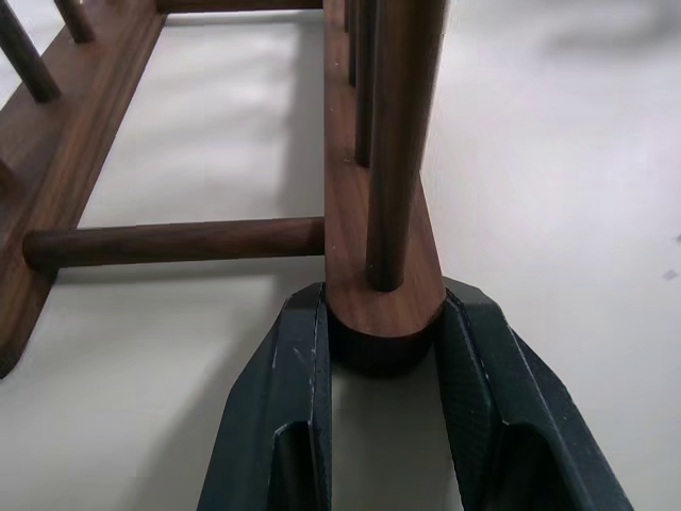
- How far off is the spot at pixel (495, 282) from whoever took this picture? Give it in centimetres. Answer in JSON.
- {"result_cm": 11.7}
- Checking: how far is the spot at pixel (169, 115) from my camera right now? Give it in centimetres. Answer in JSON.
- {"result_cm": 16.8}
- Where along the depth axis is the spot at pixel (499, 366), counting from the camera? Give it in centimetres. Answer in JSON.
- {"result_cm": 6.5}
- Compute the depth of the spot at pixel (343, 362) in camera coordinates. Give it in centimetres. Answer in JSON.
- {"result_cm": 9.8}
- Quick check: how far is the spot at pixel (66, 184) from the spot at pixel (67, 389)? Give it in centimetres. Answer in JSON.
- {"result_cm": 6.0}
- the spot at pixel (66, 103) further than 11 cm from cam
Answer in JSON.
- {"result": true}
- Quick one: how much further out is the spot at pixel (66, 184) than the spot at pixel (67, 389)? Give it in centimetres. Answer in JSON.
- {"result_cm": 2.3}
